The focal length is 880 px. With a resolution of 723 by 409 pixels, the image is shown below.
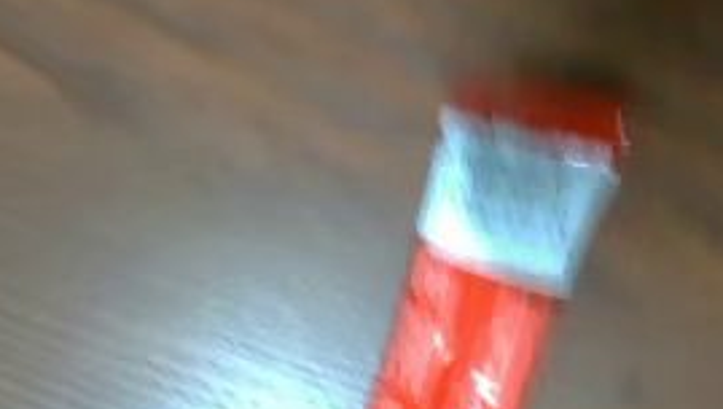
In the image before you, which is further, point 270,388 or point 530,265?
point 270,388

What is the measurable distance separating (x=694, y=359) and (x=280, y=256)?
0.09 meters

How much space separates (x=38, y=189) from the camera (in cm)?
18.7

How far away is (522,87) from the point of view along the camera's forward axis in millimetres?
168

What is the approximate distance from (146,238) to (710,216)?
113 mm

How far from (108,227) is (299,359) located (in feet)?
0.16

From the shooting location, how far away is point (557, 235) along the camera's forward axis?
158 mm

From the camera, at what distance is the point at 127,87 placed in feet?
0.60

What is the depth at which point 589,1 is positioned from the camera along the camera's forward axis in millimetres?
164

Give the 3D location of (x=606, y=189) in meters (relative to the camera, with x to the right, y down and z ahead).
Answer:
(0.047, -0.003, 0.166)

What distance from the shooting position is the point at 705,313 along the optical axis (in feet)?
0.54

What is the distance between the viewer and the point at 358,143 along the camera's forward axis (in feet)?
0.57

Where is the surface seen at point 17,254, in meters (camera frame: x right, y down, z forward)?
(-0.074, 0.011, 0.190)

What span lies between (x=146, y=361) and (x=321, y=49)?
0.247 feet

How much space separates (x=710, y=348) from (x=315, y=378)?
79 mm

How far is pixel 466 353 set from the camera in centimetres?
16.6

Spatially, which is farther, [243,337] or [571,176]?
[243,337]

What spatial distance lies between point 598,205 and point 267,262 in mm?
67

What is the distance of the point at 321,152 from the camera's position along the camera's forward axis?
17.6cm

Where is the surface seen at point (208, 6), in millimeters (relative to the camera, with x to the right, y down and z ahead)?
(-30, -39, 177)

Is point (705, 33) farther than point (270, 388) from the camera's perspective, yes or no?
No
